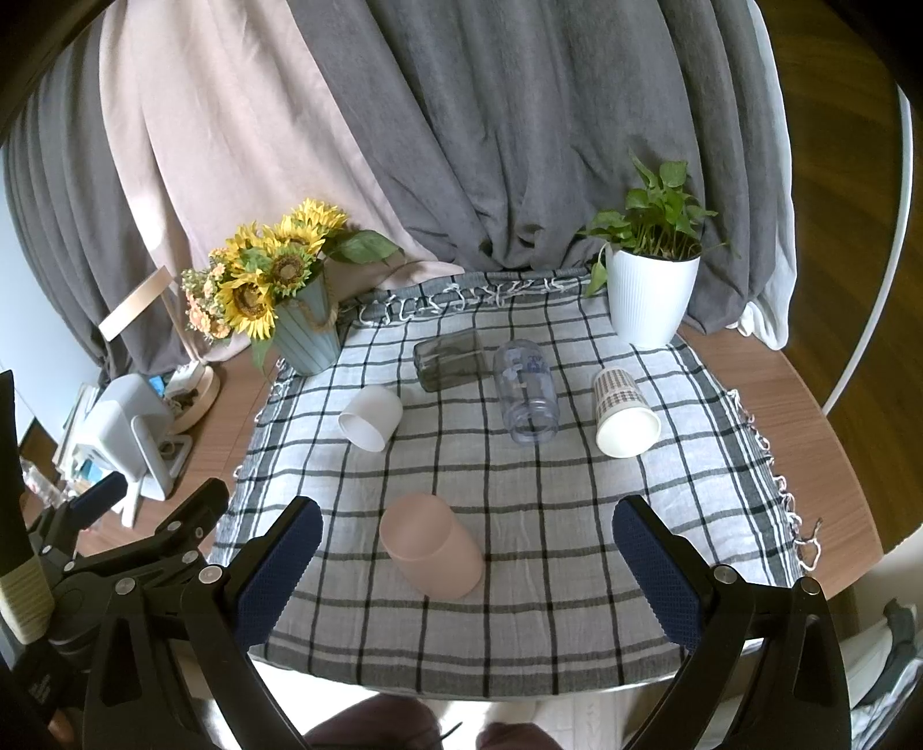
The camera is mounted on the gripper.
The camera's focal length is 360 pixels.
Seen from the camera, does reaching the white potted plant from its left put the hand between the sunflower vase and the white potted plant? Answer in JSON.
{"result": "yes"}

Sorting items by how far they are from the camera, farthest first, does the sunflower vase come after the patterned paper cup near [623, 413]? Answer in JSON.
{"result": "no"}

Would the patterned paper cup near [623, 413] lead if the sunflower vase and the patterned paper cup near [623, 413] got reeled in toward the camera together? Answer in JSON.
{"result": "yes"}

From the camera's view, to catch the pink cup near [431, 546] before it topples sideways into the patterned paper cup near [623, 413], put the support on its right or left side? Answer in JSON.
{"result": "right"}

Rotate the picture 90 degrees clockwise: which edge, bottom or top, is the patterned paper cup near [623, 413] now closer to? Answer in JSON.
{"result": "bottom"}

After applying np.flipud to the image, which would appear higher, the pink cup near [431, 546] or the patterned paper cup near [623, 413]? Answer in JSON.
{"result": "the pink cup"}

